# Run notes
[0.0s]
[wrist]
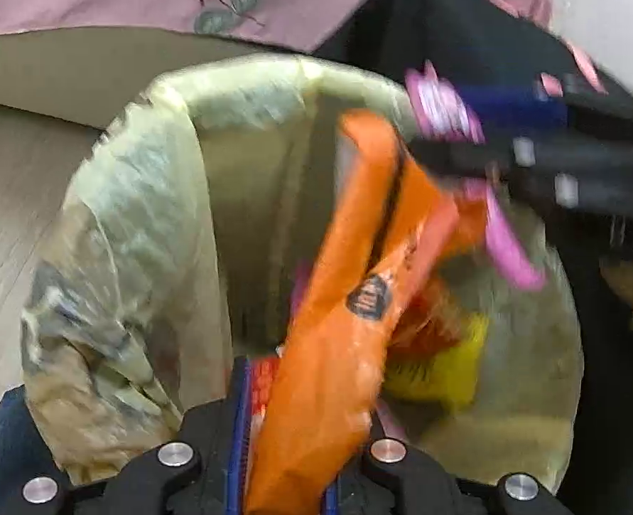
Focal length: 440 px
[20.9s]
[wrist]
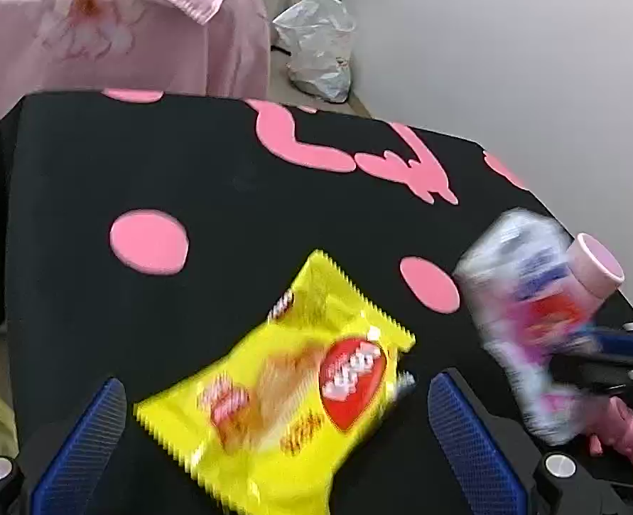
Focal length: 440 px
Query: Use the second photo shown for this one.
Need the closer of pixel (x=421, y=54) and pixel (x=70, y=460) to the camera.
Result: pixel (x=70, y=460)
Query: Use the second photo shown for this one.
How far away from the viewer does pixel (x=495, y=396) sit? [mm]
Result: approx. 214 mm
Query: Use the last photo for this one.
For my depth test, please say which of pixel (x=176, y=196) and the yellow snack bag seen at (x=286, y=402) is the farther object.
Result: pixel (x=176, y=196)
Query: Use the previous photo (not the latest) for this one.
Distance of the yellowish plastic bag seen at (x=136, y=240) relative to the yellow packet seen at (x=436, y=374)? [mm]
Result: approx. 145 mm
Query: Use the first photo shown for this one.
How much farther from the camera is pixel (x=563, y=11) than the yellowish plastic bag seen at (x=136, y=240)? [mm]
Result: approx. 1347 mm
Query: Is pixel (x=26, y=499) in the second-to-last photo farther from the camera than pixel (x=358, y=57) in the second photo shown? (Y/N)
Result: N
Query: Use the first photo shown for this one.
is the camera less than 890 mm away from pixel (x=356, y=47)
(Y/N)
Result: Y
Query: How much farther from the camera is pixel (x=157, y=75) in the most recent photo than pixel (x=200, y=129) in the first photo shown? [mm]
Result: 200 mm
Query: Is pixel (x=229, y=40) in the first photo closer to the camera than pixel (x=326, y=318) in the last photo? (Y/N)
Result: N
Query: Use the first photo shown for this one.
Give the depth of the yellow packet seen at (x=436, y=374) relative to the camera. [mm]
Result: approx. 196 mm
